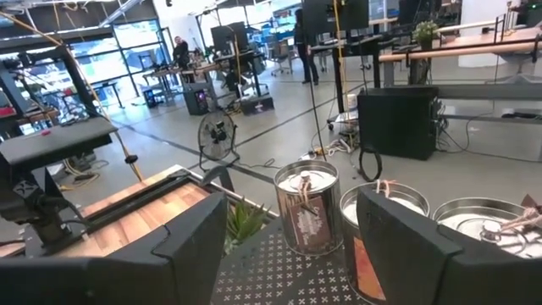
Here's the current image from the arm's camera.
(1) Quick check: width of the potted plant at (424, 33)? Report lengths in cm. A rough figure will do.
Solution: around 16 centimetres
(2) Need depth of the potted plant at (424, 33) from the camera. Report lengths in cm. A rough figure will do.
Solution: around 216 centimetres
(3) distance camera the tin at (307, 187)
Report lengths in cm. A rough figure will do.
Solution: around 29 centimetres
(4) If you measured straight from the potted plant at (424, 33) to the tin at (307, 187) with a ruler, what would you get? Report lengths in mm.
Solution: around 2435 millimetres
